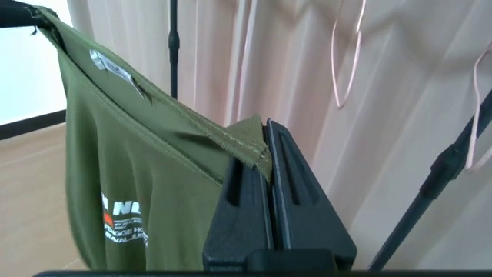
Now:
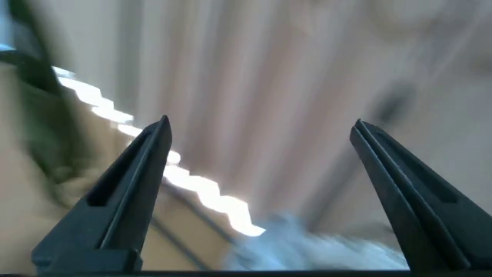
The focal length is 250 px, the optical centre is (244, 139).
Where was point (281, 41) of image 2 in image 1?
[317, 89]
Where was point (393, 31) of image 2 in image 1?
[439, 69]
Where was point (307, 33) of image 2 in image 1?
[342, 79]
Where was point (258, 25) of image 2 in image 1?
[292, 75]
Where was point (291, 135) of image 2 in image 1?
[338, 180]
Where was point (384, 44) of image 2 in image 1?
[431, 82]
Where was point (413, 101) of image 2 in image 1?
[477, 140]
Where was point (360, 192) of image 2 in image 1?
[427, 241]
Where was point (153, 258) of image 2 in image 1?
out of view
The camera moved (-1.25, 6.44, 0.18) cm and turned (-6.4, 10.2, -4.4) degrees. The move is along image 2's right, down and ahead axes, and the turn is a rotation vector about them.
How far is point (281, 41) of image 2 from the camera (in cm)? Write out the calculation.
Same point in image 1: (317, 89)
Lens distortion: small
Corrected for the turn = (317, 89) rotated by (6.4, -10.2, 4.4) degrees = (277, 66)
Disparity in y = 66 - 41 = 25 px
Pixels from centre = 66 - 139 = -73 px
Depth = (focal length * move down - pixels from centre * move ahead) / disparity = (250 * 6.44 - (-73) * 0.18) / 25 = (1610 - (-13.14)) / 25 = 1623.14 / 25 = 64.9 cm
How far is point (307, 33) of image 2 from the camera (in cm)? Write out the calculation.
Same point in image 1: (342, 79)
Lens distortion: small
Corrected for the turn = (342, 79) rotated by (6.4, -10.2, 4.4) degrees = (301, 59)
Disparity in y = 59 - 33 = 26 px
Pixels from centre = 59 - 139 = -80 px
Depth = (focal length * move down - pixels from centre * move ahead) / disparity = (250 * 6.44 - (-80) * 0.18) / 26 = (1610 - (-14.4)) / 26 = 1624.4 / 26 = 62.5 cm
